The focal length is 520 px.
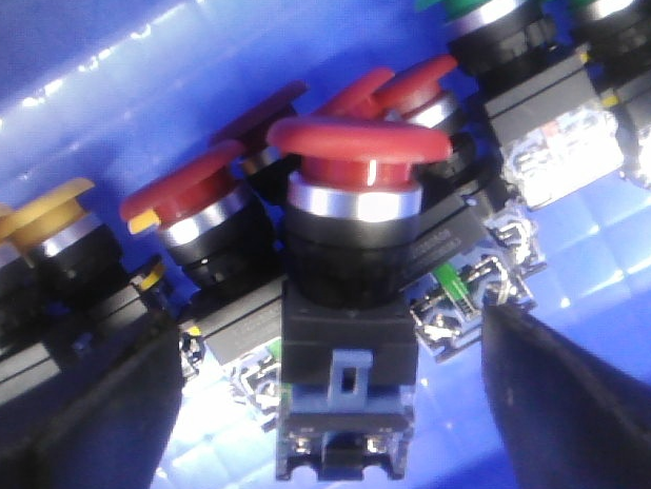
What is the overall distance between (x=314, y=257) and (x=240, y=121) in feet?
0.217

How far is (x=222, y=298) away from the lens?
5.68 inches

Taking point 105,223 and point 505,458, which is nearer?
point 105,223

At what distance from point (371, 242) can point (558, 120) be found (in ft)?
0.303

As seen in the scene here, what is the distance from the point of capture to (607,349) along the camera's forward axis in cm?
20.6

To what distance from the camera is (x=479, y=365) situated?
209 millimetres

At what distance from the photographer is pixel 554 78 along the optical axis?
6.11 inches

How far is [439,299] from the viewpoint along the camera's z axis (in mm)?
144

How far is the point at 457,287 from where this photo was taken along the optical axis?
14.3 cm

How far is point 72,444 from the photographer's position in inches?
2.75

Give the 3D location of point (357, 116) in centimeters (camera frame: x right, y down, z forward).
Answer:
(0.8, -3.3, 13.3)

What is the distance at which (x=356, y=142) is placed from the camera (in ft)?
0.303

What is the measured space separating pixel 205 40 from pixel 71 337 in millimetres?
108

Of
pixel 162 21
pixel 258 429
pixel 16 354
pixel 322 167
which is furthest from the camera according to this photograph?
pixel 258 429

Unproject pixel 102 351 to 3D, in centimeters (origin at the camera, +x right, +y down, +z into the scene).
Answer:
(-3.8, 1.8, 9.0)

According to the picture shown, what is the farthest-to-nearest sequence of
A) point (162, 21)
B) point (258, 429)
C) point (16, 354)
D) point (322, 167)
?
point (258, 429)
point (162, 21)
point (16, 354)
point (322, 167)

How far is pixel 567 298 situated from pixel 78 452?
0.597 feet

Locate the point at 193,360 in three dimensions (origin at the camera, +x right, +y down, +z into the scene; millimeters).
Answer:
(-46, 40, 182)

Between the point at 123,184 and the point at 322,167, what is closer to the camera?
the point at 322,167

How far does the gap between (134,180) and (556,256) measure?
6.38 inches

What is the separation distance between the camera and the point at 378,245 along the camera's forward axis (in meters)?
0.103

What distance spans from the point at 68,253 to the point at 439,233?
0.115m

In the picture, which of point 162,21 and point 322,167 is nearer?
point 322,167
